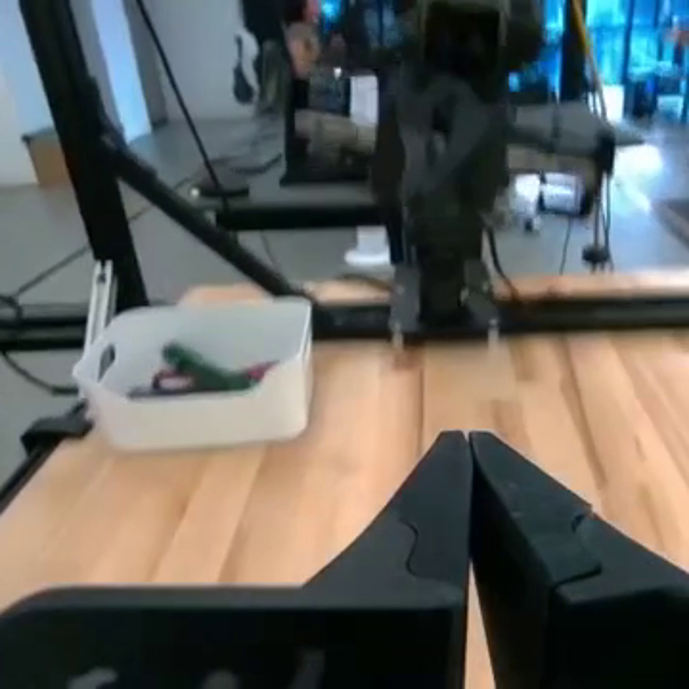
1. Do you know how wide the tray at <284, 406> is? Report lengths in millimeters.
191 mm
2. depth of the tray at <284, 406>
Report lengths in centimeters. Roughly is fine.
54 cm
